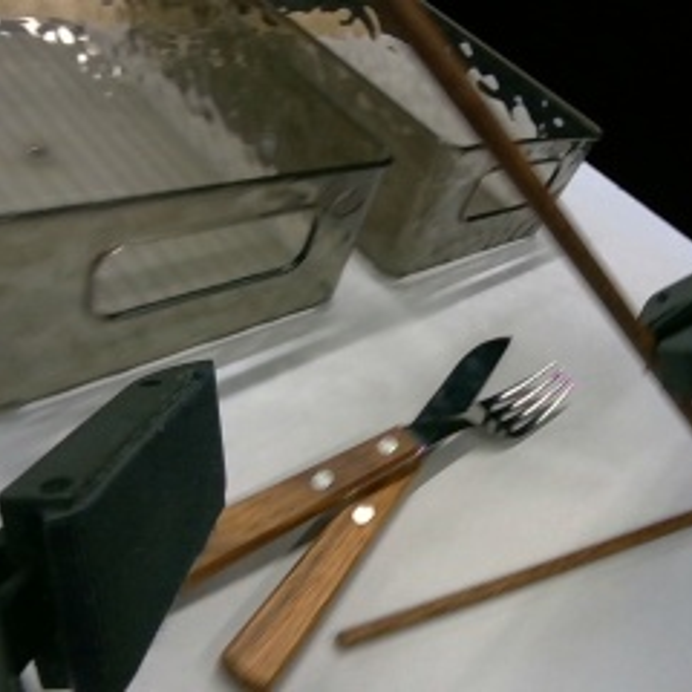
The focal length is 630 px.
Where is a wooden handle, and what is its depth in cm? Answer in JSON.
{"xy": [260, 653], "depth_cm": 16.4}
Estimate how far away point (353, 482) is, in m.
0.203
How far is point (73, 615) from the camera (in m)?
0.063
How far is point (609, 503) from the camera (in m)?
0.267
